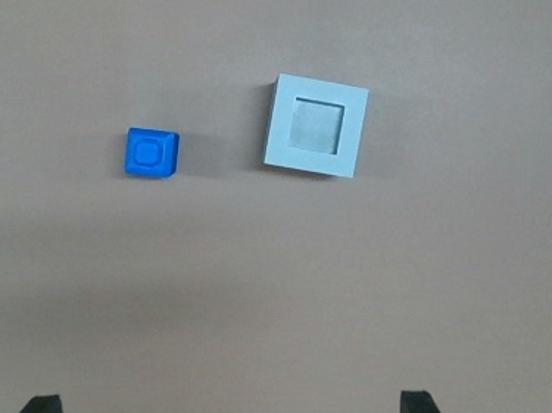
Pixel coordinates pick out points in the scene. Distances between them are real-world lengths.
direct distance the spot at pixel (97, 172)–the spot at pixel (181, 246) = 12cm
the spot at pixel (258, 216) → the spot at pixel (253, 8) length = 23cm
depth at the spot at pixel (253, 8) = 62cm
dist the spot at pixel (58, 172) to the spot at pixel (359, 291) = 37cm
